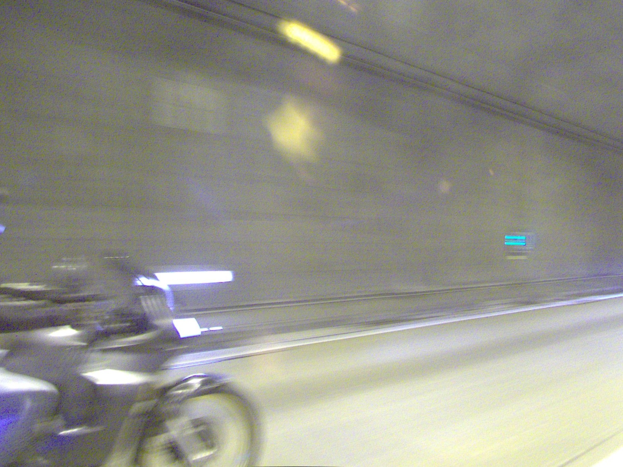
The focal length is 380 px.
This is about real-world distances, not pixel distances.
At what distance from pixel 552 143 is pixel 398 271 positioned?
7693 millimetres

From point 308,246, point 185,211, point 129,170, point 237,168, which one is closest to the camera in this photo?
point 129,170

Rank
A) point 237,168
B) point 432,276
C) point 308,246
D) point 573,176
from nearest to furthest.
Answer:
point 237,168 → point 308,246 → point 432,276 → point 573,176

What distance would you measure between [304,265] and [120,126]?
3.93m

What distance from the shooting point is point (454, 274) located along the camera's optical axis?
400 inches

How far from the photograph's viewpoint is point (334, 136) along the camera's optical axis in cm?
773

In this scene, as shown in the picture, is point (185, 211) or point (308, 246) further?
point (308, 246)

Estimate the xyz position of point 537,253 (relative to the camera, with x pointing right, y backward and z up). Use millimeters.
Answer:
(7175, -12485, -597)

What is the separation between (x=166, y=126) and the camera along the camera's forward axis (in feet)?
19.5

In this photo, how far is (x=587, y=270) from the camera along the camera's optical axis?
14.7m

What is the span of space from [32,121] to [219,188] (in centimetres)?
272

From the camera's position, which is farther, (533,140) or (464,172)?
(533,140)

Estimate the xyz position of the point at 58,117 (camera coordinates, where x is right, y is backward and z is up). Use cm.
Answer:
(-348, -515, 153)

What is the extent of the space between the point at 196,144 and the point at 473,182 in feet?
24.6

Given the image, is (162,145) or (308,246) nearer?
(162,145)

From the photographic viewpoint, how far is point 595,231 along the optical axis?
14900 mm

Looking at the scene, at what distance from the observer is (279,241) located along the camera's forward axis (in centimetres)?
714

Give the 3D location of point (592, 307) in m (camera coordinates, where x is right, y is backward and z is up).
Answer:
(6.10, -8.56, -1.55)

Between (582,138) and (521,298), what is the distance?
7465 mm

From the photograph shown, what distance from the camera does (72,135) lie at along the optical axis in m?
5.25

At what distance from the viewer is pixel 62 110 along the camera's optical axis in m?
5.19

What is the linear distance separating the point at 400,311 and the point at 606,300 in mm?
6069

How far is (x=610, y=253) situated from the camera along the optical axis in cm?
1574
